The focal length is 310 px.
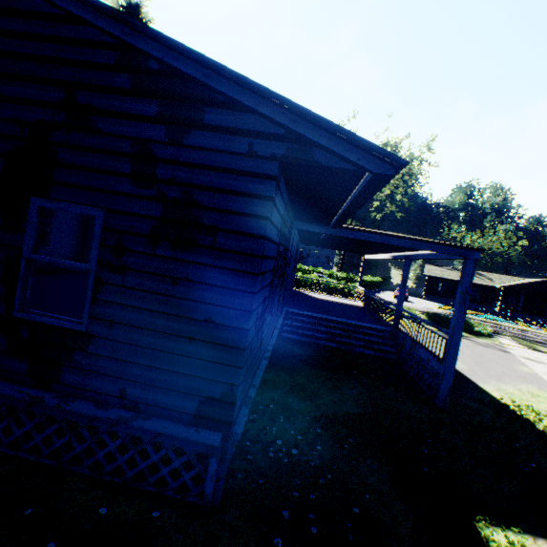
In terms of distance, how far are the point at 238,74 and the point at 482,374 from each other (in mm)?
14277

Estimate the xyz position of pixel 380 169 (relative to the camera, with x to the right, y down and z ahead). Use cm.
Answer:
(107, -104, 301)

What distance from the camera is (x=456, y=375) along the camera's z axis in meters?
11.7

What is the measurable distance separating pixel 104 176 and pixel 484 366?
16.4 metres

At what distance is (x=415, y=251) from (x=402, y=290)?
6.05ft

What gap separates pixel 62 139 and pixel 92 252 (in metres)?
1.50

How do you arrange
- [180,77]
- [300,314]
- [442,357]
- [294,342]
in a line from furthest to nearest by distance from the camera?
[300,314] > [294,342] > [442,357] > [180,77]

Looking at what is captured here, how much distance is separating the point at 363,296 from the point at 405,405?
13.3 metres

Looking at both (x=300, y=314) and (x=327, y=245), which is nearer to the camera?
(x=300, y=314)

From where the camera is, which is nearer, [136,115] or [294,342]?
[136,115]

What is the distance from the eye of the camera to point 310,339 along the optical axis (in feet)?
40.3

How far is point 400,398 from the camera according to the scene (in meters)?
8.55

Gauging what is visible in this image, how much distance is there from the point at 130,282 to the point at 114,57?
112 inches

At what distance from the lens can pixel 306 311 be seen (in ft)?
47.1

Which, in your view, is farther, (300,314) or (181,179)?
(300,314)

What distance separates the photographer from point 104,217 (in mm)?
3885

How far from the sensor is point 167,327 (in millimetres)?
3868

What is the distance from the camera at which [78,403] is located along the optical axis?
3943 millimetres

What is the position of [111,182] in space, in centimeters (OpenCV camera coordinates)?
(-206, -116, 386)

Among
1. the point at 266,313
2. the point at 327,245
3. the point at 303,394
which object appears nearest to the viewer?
the point at 266,313

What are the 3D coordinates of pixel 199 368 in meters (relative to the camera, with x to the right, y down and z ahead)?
(-0.93, 1.18, 3.85)

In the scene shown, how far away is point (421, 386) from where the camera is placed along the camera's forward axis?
9.82 metres

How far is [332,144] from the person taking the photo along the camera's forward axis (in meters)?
3.05
